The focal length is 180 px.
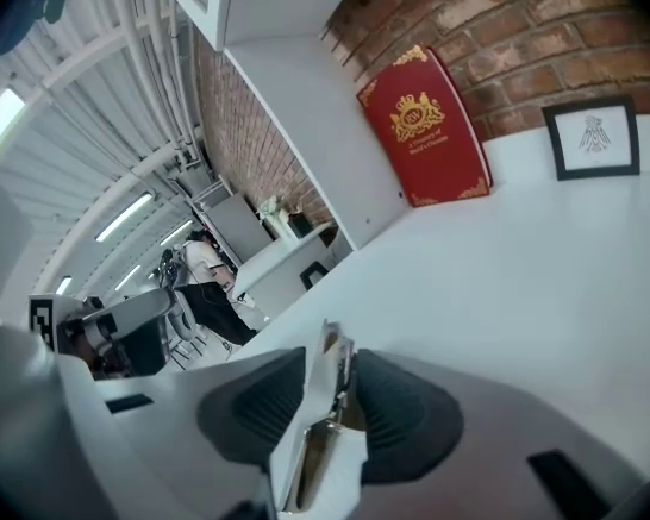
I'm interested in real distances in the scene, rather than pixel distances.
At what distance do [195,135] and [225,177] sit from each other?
770mm

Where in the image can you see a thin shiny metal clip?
(319, 444)

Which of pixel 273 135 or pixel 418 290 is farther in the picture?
pixel 273 135

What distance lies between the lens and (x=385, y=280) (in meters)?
0.229

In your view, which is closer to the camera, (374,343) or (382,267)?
(374,343)

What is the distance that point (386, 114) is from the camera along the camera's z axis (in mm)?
280

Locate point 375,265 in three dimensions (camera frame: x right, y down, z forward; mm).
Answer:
(79, 9, 273)

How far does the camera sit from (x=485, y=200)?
0.755ft

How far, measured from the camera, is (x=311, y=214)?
3.752 feet

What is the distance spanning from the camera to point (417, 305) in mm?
163

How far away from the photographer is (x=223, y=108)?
106.3 cm

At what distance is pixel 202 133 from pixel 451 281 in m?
3.204

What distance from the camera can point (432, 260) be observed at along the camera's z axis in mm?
205

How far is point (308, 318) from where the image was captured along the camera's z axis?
25.3 centimetres

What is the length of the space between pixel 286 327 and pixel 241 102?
1302 millimetres

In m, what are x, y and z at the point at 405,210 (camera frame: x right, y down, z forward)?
(0.190, -0.119, 0.396)

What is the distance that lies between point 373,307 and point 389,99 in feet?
1.177

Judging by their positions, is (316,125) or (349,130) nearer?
(316,125)
